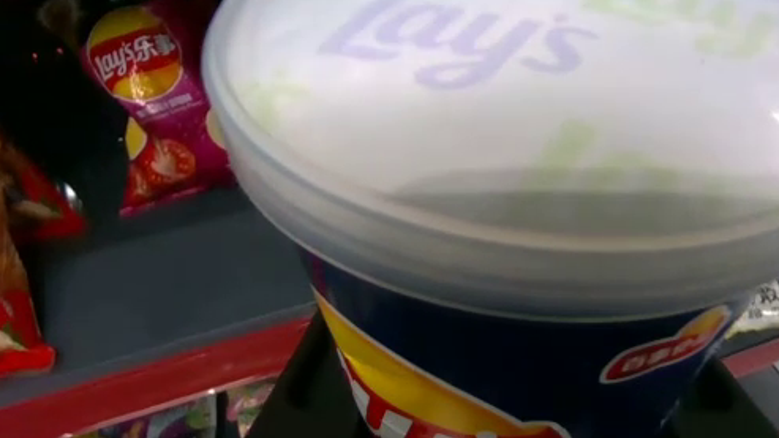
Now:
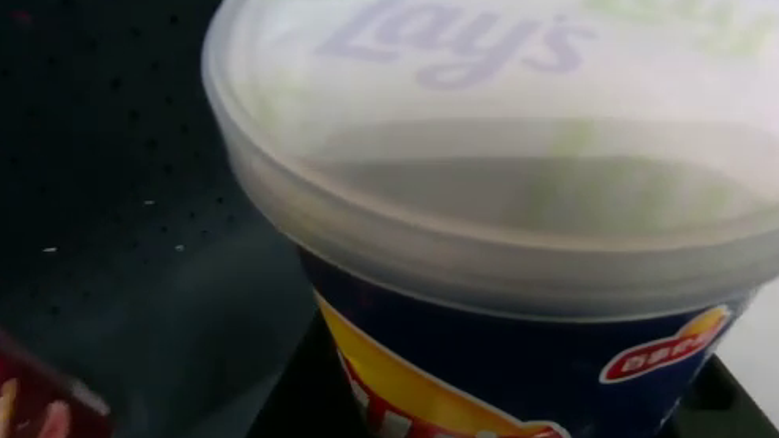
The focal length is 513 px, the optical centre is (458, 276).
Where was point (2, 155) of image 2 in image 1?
out of view
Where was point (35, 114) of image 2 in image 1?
out of view
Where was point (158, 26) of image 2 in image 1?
out of view
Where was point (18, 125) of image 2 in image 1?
out of view
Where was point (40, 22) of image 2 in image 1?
out of view
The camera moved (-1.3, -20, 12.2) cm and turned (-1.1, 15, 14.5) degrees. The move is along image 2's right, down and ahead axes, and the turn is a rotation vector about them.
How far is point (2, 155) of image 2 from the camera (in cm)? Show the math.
Same point in image 1: out of view, so can't triangulate
Depth by eye ≈ 32.3 cm
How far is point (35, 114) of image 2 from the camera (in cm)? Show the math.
Same point in image 1: out of view, so can't triangulate
Depth by eye ≈ 32.2 cm
